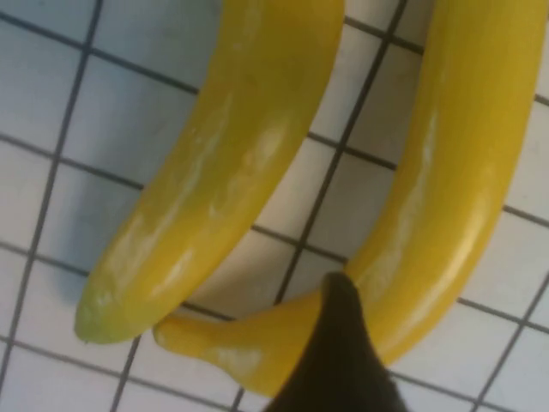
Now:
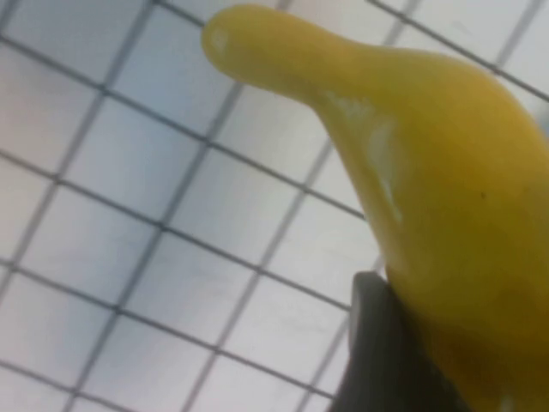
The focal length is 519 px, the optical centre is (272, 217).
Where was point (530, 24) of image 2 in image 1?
out of view
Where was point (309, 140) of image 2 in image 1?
out of view
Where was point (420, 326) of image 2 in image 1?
on the gripper
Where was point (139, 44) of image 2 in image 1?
out of view
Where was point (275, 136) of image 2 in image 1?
out of view
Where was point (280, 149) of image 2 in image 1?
out of view
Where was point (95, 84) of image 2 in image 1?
out of view
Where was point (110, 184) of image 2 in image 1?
out of view
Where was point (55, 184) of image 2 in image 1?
out of view
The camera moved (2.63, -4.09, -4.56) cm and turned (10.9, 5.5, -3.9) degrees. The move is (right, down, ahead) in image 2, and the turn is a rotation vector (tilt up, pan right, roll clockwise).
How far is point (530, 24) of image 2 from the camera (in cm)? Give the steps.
Match in image 1: out of view, so can't triangulate
Depth by eye ≈ 24.6 cm
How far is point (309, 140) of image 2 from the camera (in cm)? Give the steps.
Match in image 1: out of view, so can't triangulate
Depth by eye ≈ 24.3 cm
